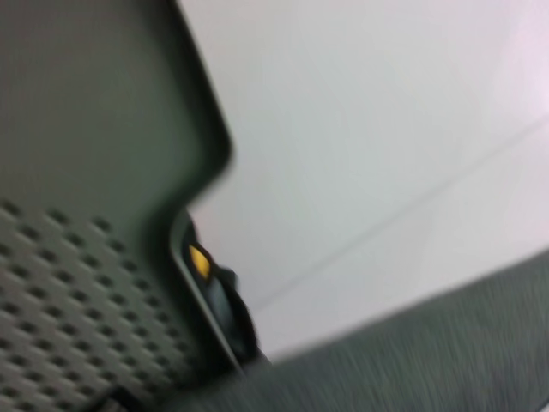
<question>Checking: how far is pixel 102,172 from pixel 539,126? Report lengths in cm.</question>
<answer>72.1</answer>
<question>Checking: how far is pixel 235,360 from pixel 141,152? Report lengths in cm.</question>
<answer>11.2</answer>
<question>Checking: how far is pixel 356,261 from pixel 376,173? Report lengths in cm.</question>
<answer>12.5</answer>
